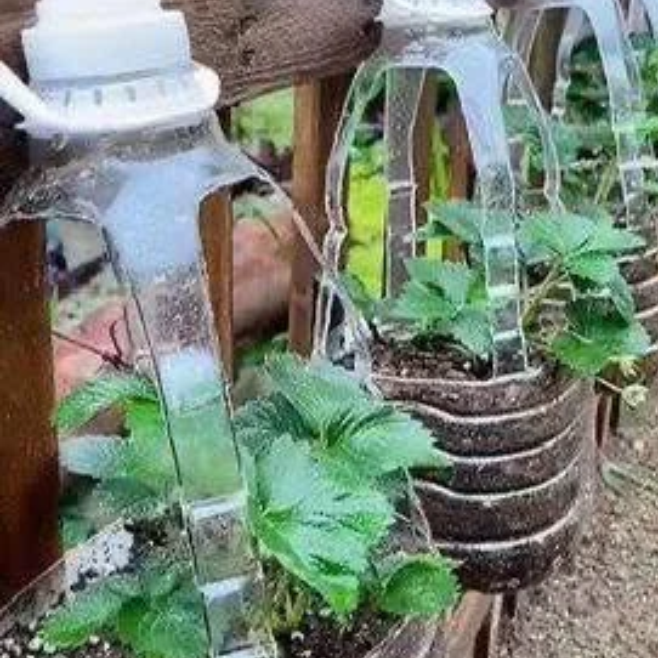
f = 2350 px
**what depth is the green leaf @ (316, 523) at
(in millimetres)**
863 millimetres.

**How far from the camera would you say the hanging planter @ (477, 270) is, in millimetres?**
1228 millimetres.

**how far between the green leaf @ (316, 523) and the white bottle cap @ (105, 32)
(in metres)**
0.19 metres.

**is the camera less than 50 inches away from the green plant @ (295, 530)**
Yes.

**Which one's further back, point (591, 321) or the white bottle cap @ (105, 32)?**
Point (591, 321).

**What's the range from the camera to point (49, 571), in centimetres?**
94 centimetres.

